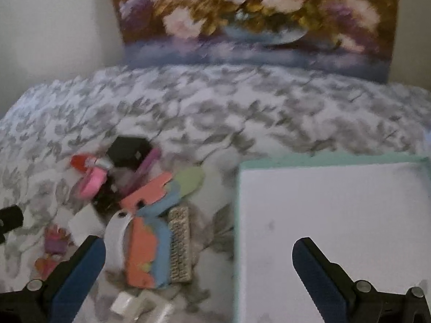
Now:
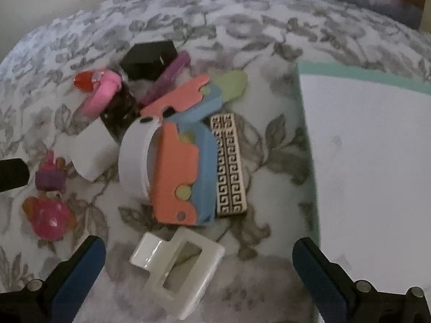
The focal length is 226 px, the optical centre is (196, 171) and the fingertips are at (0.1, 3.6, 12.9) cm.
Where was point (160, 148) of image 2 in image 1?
[131, 234]
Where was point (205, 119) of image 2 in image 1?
[165, 213]
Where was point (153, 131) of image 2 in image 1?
[127, 222]
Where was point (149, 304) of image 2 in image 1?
out of view
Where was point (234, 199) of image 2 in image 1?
[182, 272]
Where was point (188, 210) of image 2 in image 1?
[148, 278]
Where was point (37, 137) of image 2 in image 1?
[41, 204]
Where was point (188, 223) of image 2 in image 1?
[149, 287]
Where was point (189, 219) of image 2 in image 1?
[149, 284]
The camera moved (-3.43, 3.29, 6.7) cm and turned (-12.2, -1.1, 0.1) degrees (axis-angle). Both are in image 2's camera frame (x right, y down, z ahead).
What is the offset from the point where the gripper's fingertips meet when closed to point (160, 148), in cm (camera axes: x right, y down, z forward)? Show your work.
Match in image 1: (131, 234)
Lens distortion: too large to triangulate
Depth ~ 15.0 cm
Right of the camera = (x - centre x) * depth / focal length = (160 - 196) * 15.0 / 226 = -2.4 cm
Down from the camera = (y - centre y) * depth / focal length = (148 - 171) * 15.0 / 226 = -1.5 cm
Offset = (right, down, depth) - fingertips = (-2.4, -1.5, 15.0) - (0.1, 3.6, 12.9) = (-2.5, -5.1, 2.1) cm
Between the fingers? no
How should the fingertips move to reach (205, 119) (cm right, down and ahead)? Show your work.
Match in image 1: (165, 213)
Lens distortion: small
Without the rotation = (165, 213) rotated by (12.2, 1.1, -0.1) degrees = (170, 164)
Disparity in y = 164 - 119 = 45 px
Pixels from centre = 164 - 171 = -7 px
Depth = (focal length * move down - pixels from centre * move ahead) / disparity = (226 * 3.29 - (-7) * 6.7) / 45 = (743.54 - (-46.9)) / 45 = 790.44 / 45 = 17.6 cm
Right of the camera = (x - centre x) * depth / focal length = (205 - 196) * 17.6 / 226 = 0.7 cm
Down from the camera = (y - centre y) * depth / focal length = (119 - 171) * 17.6 / 226 = -4.0 cm
Offset = (right, down, depth) - fingertips = (0.7, -4.0, 17.6) - (0.1, 3.6, 12.9) = (0.6, -7.6, 4.7) cm
Between the fingers? no
